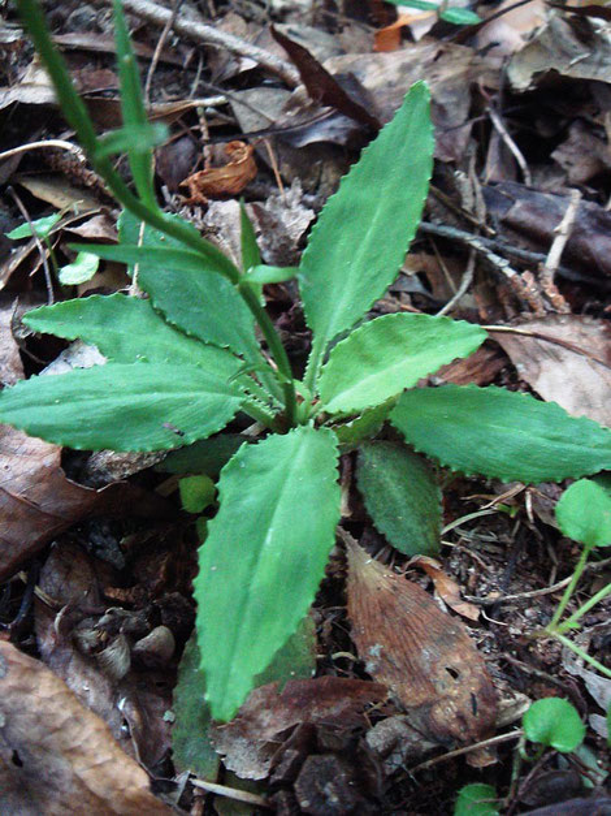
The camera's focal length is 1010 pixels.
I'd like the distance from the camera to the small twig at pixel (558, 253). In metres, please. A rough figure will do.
0.30 m
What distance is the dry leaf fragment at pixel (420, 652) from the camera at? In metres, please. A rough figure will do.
0.23 m
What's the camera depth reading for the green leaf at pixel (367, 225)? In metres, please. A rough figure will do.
0.25 m
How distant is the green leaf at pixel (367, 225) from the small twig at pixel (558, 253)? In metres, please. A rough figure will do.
0.08 m
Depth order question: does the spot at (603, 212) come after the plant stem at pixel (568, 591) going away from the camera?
Yep
